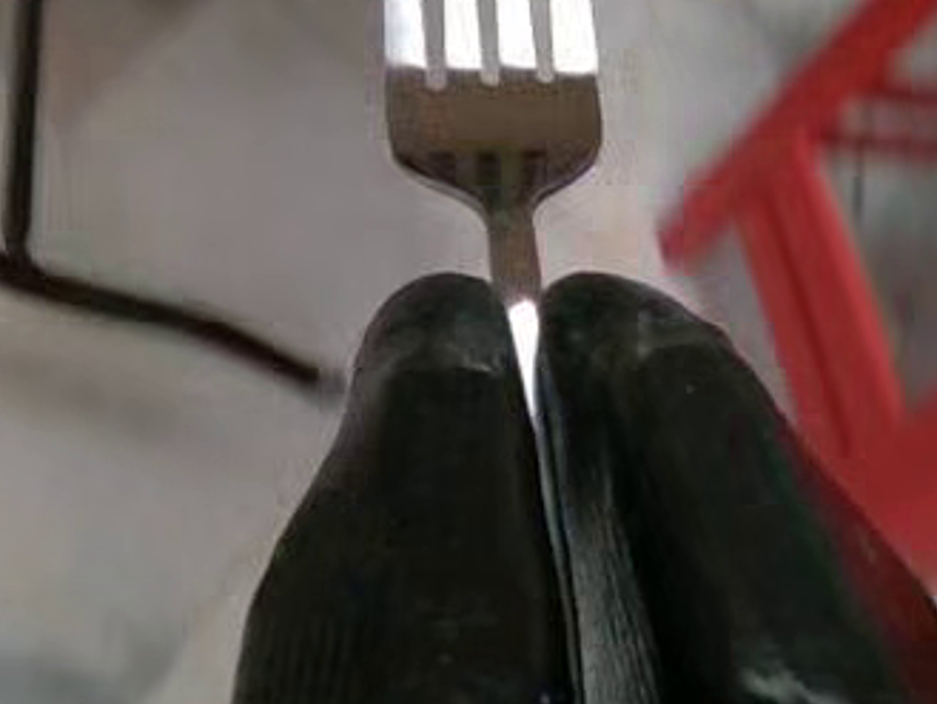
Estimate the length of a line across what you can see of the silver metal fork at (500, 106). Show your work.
True size ~ 2.2 cm
Edge pixels: (388, 110), (598, 103)
Size in the image = sqrt((598 - 388)**2 + (110 - 103)**2) = 210 px
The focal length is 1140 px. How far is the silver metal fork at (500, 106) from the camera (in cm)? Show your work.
Depth = focal length * true size / size in the image = 1140 * 2.2 / 210 = 11.9 cm
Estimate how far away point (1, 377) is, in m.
0.782
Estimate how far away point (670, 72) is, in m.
0.988
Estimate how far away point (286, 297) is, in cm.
82.2
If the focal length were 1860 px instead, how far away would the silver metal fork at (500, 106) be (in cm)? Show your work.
Depth = focal length * true size / size in the image = 1860 * 2.2 / 210 = 19.5 cm
